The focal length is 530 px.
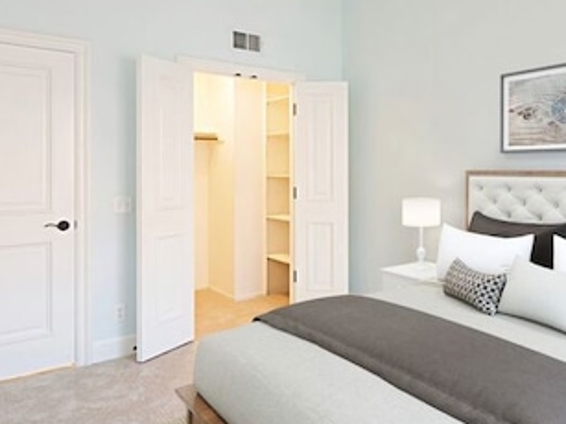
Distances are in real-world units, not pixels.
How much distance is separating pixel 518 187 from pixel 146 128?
2.53 meters

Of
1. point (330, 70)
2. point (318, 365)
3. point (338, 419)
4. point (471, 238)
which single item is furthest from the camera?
point (330, 70)

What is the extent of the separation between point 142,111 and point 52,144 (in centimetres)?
58

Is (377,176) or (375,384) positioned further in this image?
(377,176)

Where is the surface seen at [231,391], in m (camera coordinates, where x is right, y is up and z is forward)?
(-0.17, -0.67, 2.17)

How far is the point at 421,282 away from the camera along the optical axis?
335 centimetres

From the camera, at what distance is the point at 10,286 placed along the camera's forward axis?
3.75 m

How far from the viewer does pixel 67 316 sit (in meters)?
3.94

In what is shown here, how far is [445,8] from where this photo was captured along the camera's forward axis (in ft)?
12.2

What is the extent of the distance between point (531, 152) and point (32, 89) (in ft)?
10.5

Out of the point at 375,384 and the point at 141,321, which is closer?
the point at 375,384

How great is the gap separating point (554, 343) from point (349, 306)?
95 centimetres

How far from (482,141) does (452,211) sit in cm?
59

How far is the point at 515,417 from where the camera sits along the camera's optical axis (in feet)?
4.73

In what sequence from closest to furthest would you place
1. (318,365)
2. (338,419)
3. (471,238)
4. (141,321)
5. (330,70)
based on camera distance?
(338,419)
(318,365)
(471,238)
(141,321)
(330,70)

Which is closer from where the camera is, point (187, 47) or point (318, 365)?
point (318, 365)

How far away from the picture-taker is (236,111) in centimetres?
553

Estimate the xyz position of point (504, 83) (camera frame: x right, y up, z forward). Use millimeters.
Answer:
(1511, 875, 3339)

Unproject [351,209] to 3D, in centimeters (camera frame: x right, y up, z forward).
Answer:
(64, 3, 477)

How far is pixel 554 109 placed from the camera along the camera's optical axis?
303 cm

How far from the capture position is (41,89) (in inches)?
145

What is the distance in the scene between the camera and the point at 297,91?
4595 mm

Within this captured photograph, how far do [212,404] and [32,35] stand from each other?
2.58 metres
